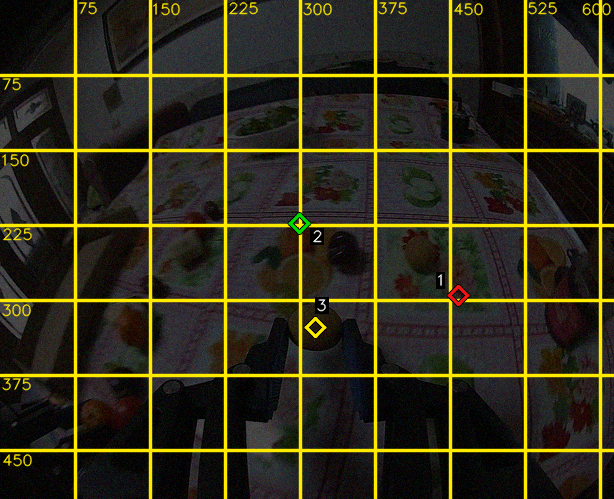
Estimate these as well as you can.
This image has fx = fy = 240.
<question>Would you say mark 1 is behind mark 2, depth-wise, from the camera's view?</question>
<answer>no</answer>
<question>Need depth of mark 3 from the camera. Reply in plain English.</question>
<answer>About 0.113m from the camera.</answer>
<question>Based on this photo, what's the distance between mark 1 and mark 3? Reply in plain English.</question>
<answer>Just about 0.117m.</answer>
